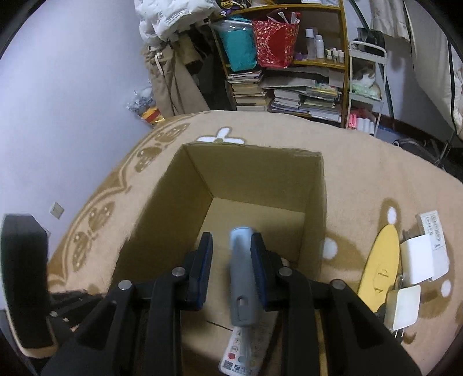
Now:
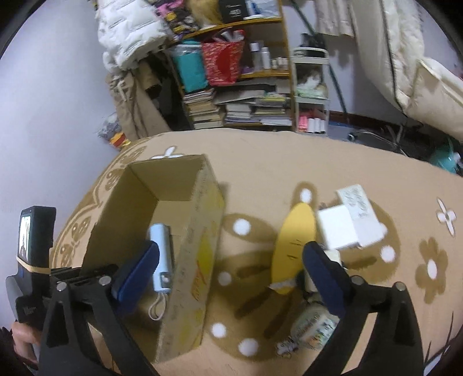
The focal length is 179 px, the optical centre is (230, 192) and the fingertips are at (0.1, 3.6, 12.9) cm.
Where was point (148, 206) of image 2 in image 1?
[201, 204]
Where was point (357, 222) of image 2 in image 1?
[433, 254]
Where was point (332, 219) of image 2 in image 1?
[418, 249]
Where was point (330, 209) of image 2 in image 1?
[417, 237]
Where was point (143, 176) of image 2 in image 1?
[200, 163]
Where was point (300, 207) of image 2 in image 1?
[388, 229]
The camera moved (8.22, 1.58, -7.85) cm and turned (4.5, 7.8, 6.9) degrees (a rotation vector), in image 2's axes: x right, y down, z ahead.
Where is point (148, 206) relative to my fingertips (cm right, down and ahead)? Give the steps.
Match in image 1: (201, 204)
Lens distortion: too large to triangulate
Estimated depth ~ 30.7 cm
Right of the camera ~ -15.1 cm
Down from the camera ~ 2.7 cm
Offset = (right, down, depth) - fingertips = (-15.1, 2.7, 30.7) - (0.1, 3.6, 12.9) = (-15.2, -0.9, 17.8) cm
Between the fingers? no
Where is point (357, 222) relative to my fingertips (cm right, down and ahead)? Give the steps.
Match in image 1: (433, 254)
Lens distortion: too large to triangulate
Estimated depth ~ 21.8 cm
Right of the camera ~ 19.2 cm
Down from the camera ~ 4.5 cm
Offset = (right, down, depth) - fingertips = (19.2, 4.5, 21.8) - (0.1, 3.6, 12.9) = (19.1, 0.9, 8.9) cm
Between the fingers? no
